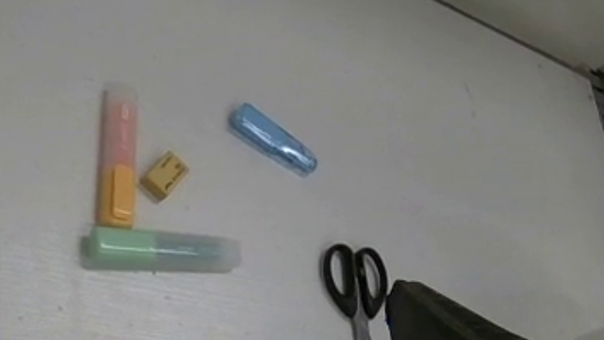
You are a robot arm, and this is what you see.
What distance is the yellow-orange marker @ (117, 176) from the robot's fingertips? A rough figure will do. approximately 33 centimeters
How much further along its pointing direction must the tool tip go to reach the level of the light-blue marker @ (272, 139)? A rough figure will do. approximately 32 centimeters
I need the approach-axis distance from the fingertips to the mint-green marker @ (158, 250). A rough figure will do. approximately 19 centimeters
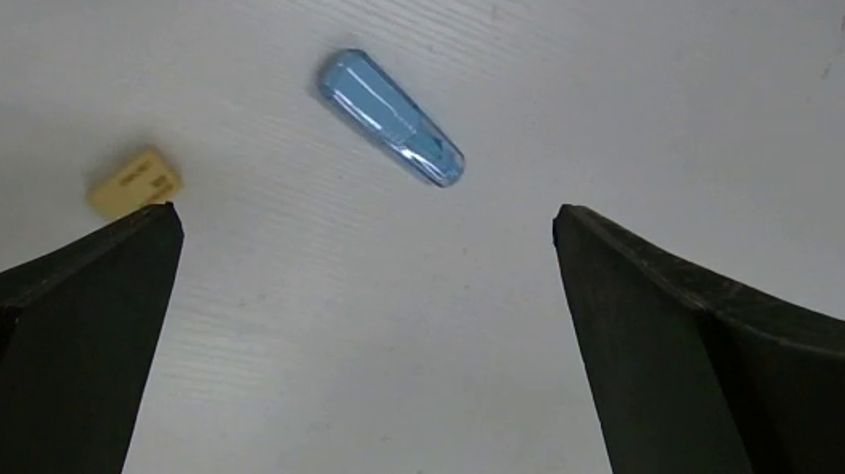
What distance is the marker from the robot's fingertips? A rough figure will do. approximately 14 centimeters
